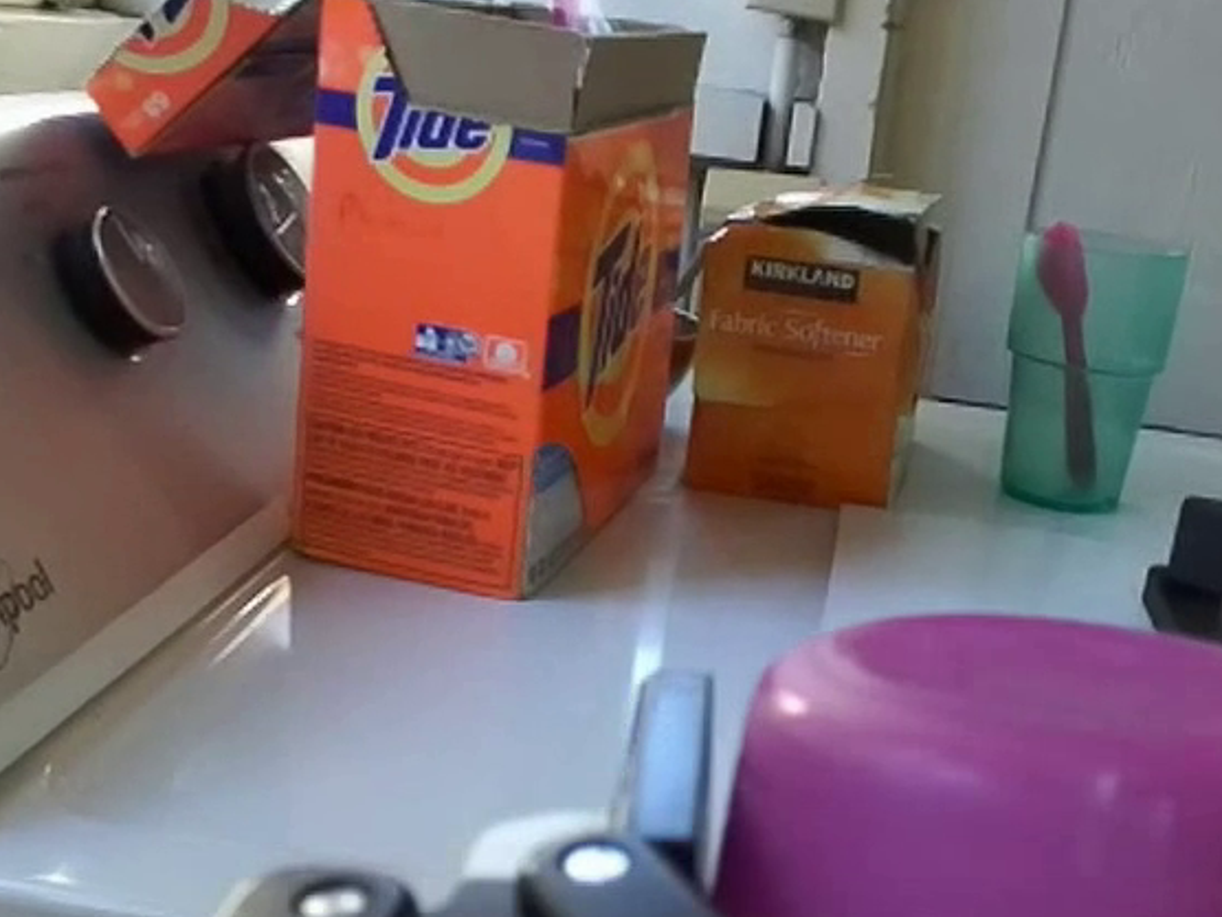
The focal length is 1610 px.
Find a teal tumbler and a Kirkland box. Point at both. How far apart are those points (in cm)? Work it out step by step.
Teal tumbler: pixel (1132, 315), depth ≈ 83.4 cm
Kirkland box: pixel (803, 381), depth ≈ 79.6 cm
Gap across the image ≈ 17.7 cm
Depth gap = 83.4 − 79.6 = 3.8 cm
Straight-line distance = √(gap across the image² + depth gap²) = √(17.7² + 3.8²) = 18.1 cm
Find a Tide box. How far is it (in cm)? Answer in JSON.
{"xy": [440, 425], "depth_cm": 62.2}
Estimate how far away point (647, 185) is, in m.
0.702
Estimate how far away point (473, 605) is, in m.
0.626
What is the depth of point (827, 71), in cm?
116.0
